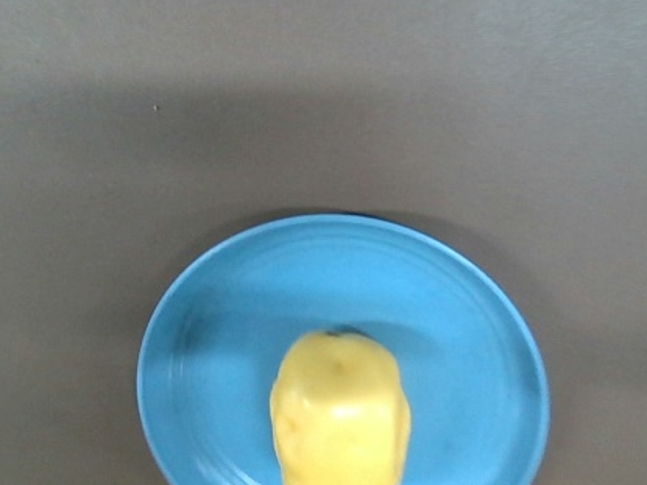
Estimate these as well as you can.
pixel (390, 449) camera depth ... 10.3 inches
measured depth of pixel (415, 381) ... 11.5 inches
closest to lens, pixel (572, 228) or pixel (67, 417) ... pixel (572, 228)
sensor-to-pixel (50, 10) distance ... 11.0 inches
lens-to-pixel (189, 451) distance ... 12.5 inches
pixel (153, 125) camera depth ... 11.2 inches
